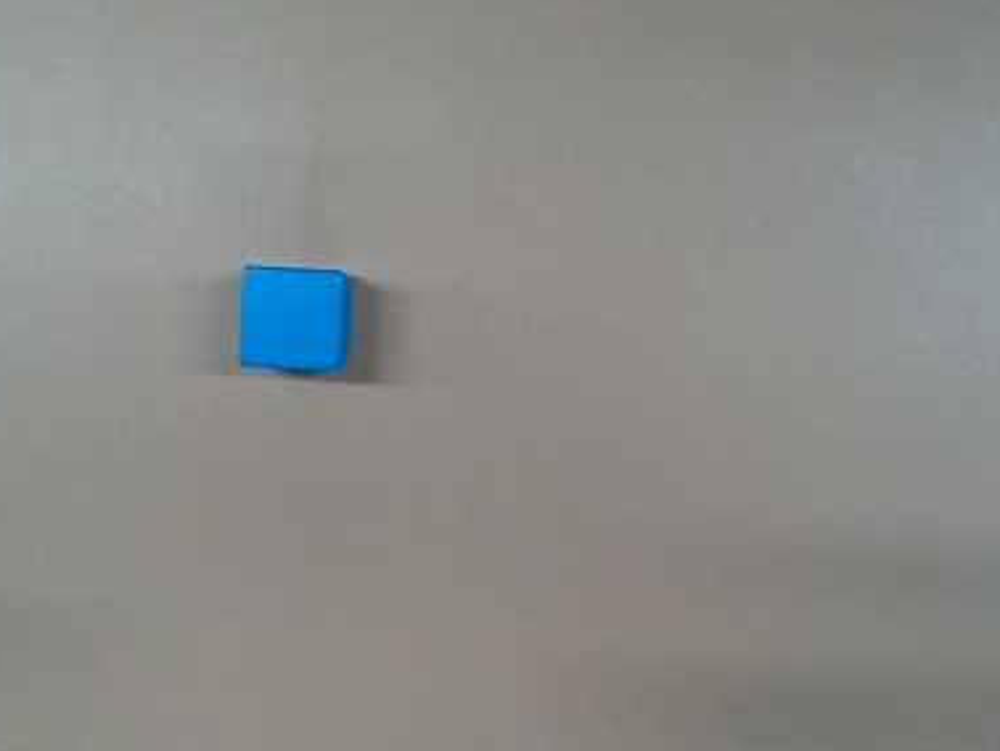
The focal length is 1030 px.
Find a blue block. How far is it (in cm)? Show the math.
Position in the image: (292, 329)
Opposite edges: (243, 316), (349, 321)
Apparent size = √((349 − 243)² + (321 − 316)²) = 106 px
Physical size ≈ 5.1 cm
Distance from the camera = focal length × physical size ÷ apparent size = 1030 × 5.1 ÷ 106 = 49.6 cm
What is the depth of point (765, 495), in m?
0.545
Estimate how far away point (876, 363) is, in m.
0.532
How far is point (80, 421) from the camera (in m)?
0.557
